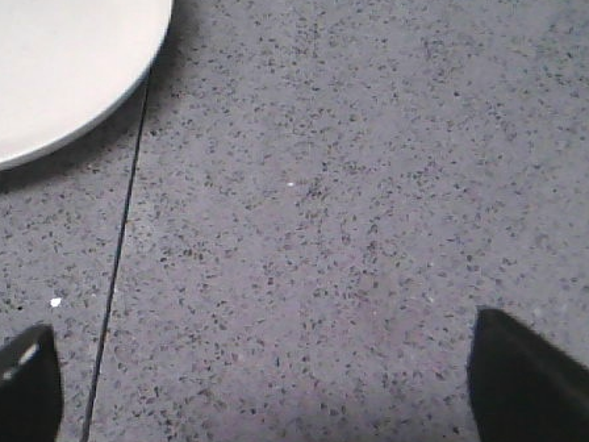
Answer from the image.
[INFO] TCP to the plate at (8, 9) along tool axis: 0.256m
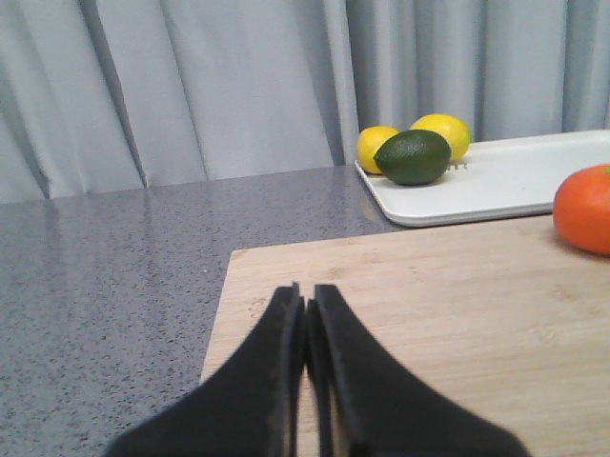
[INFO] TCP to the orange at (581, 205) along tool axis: 0.195m
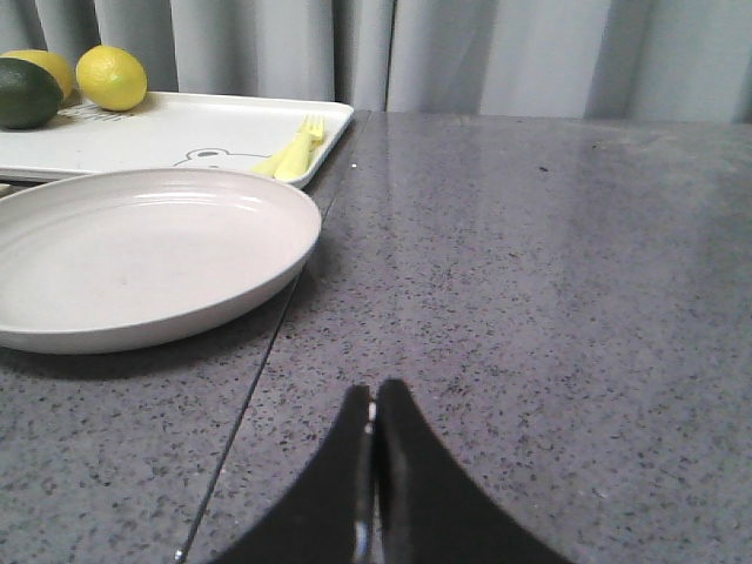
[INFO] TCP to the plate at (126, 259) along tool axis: 0.214m
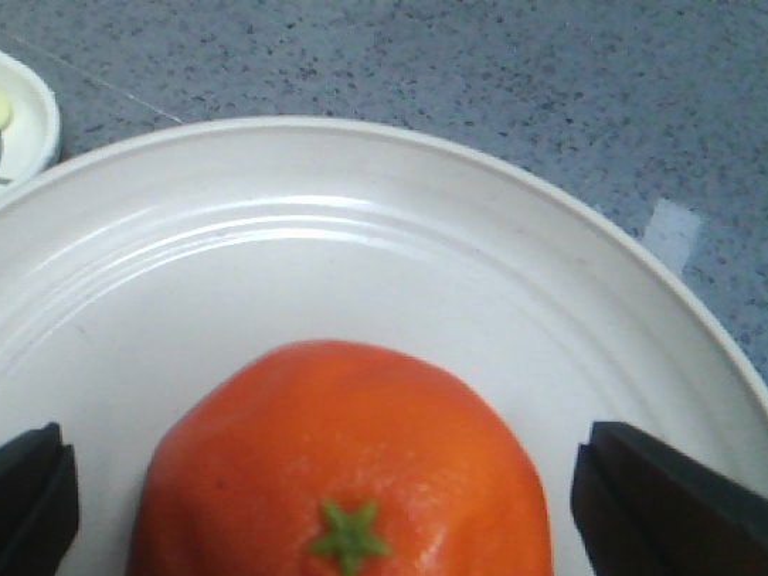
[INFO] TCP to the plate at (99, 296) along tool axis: 0.059m
